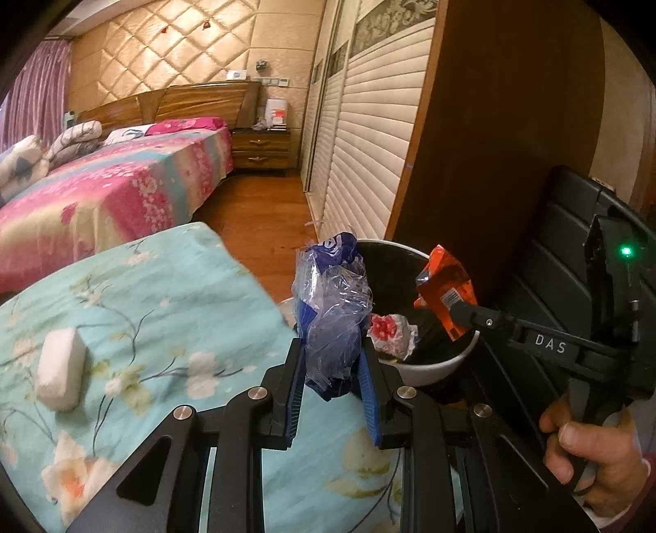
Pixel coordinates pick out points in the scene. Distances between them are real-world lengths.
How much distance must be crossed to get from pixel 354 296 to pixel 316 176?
58.61 inches

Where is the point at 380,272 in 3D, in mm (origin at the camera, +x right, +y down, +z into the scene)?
(60, -12, 325)

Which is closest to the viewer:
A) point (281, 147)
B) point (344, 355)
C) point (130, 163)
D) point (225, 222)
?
point (344, 355)

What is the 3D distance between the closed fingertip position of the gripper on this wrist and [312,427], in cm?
7.6

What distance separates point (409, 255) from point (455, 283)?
117 millimetres

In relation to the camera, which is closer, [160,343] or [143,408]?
[143,408]

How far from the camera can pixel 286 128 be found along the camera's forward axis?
1.780 metres

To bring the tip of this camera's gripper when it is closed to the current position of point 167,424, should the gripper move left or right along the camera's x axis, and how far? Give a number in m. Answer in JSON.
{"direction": "left", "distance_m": 0.049}

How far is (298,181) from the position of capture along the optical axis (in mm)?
1972

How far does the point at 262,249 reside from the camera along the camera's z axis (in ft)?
3.848

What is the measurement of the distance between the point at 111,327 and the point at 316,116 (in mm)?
1675

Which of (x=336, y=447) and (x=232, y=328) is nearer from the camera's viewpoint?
(x=336, y=447)

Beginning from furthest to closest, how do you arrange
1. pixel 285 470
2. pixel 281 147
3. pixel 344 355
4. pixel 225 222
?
pixel 281 147 > pixel 225 222 > pixel 285 470 > pixel 344 355

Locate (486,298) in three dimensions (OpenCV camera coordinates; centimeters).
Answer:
(40.5, 4.5, 59.8)

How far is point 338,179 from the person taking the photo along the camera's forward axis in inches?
38.84

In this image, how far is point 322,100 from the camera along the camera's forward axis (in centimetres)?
131.2

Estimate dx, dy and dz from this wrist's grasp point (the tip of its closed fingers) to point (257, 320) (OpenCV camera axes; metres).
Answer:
(-0.070, 0.002, 0.102)

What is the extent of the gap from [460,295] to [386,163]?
466mm

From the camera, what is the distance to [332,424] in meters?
0.167

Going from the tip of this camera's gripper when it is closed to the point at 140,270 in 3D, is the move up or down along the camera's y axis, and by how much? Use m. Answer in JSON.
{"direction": "up", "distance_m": 0.049}

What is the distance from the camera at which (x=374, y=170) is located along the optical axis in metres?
0.636

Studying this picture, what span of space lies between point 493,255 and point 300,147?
1920 millimetres

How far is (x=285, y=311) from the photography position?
24.7cm

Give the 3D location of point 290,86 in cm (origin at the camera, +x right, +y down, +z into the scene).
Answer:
(-34.8, -161.8, 168.9)

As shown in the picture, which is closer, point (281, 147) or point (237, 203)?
point (237, 203)

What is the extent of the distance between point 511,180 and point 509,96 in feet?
0.553

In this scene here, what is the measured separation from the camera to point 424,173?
377 mm
